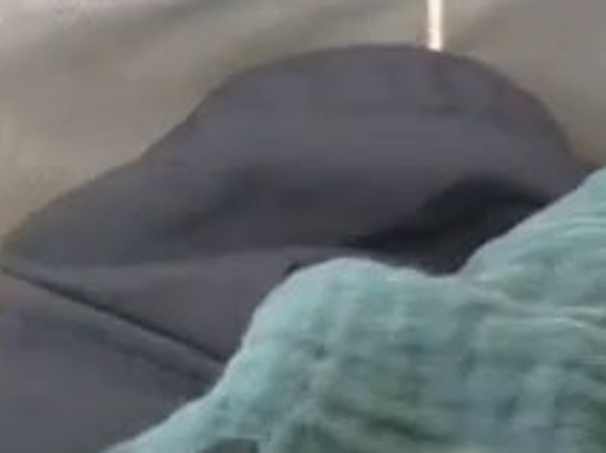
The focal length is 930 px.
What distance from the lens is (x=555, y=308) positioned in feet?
0.367

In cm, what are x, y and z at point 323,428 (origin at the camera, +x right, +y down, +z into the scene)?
(0.2, 2.3, 10.4)

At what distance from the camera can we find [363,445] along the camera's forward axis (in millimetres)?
104

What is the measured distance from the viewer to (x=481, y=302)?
111 mm

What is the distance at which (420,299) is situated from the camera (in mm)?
111

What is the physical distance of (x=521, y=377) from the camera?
0.345 feet

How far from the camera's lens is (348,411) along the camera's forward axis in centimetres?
10.5

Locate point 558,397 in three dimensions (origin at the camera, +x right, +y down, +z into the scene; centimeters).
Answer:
(2.9, 2.0, 10.4)

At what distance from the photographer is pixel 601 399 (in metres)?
0.103

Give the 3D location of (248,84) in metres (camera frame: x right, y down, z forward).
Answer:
(-0.010, -0.028, 0.192)

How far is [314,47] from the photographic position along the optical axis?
195 mm

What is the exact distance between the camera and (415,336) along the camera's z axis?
108 mm
